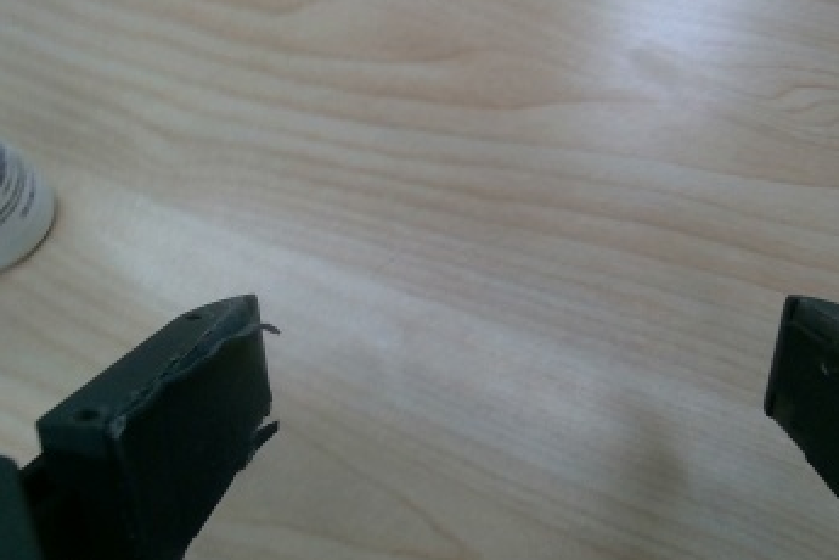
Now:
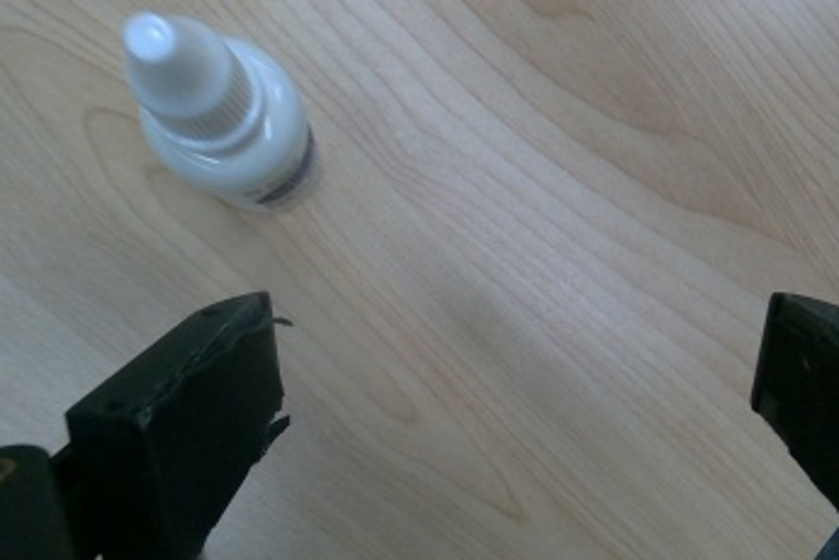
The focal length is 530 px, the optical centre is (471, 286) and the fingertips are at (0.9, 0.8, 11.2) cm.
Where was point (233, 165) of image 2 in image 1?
out of view
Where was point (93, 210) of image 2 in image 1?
out of view
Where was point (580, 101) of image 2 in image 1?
[345, 60]
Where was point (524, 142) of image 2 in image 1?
[296, 112]
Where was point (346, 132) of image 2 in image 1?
[88, 168]
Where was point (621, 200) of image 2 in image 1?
[431, 124]
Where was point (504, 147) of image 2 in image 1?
[275, 123]
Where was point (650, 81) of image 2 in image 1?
[415, 23]
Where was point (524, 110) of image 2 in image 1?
[286, 87]
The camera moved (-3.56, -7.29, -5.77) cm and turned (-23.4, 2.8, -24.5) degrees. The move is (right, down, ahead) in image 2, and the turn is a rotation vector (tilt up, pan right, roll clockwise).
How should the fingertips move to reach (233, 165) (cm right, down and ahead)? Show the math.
In image 1: out of view, so can't triangulate
Estimated depth ≈ 10.1 cm
Right of the camera = (x − centre x) × depth ÷ focal length = (233 − 471) × 10.1 ÷ 530 = -4.5 cm
Down from the camera = (y − centre y) × depth ÷ focal length = (165 − 286) × 10.1 ÷ 530 = -2.3 cm
Offset = (right, down, depth) − fingertips = (-4.5, -2.3, 10.1) − (0.9, 0.8, 11.2) = (-5.4, -3.1, -1.1) cm
Is that point where the fingertips would close? no
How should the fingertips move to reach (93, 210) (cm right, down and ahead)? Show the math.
In image 1: out of view, so can't triangulate
Estimated depth ≈ 14.6 cm
Right of the camera = (x − centre x) × depth ÷ focal length = (93 − 471) × 14.6 ÷ 530 = -10.4 cm
Down from the camera = (y − centre y) × depth ÷ focal length = (210 − 286) × 14.6 ÷ 530 = -2.1 cm
Offset = (right, down, depth) − fingertips = (-10.4, -2.1, 14.6) − (0.9, 0.8, 11.2) = (-11.3, -2.9, 3.4) cm
Is that point where the fingertips would close? no
